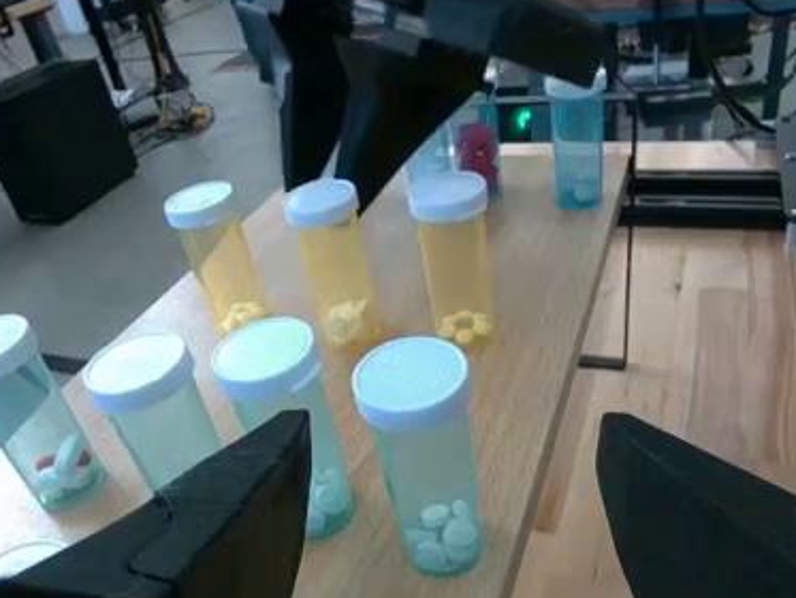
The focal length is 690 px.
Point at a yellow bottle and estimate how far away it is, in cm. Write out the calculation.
Location: (199, 210)
Edges: (192, 268), (246, 243)
Size in pixels = sqrt((246 - 192)**2 + (268 - 243)**2) = 60 px
Physical size ~ 2.3 cm
Distance = focal length * physical size / size in pixels = 690 * 2.3 / 60 = 26.4 cm
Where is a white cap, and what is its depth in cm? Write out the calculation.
Location: (412, 372)
Edges: (353, 384), (468, 384)
Size in pixels = 468 - 353 = 115 px
Physical size ~ 2.6 cm
Distance = focal length * physical size / size in pixels = 690 * 2.6 / 115 = 15.6 cm
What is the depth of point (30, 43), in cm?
350.4
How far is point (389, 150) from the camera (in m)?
0.267
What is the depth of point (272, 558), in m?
0.083
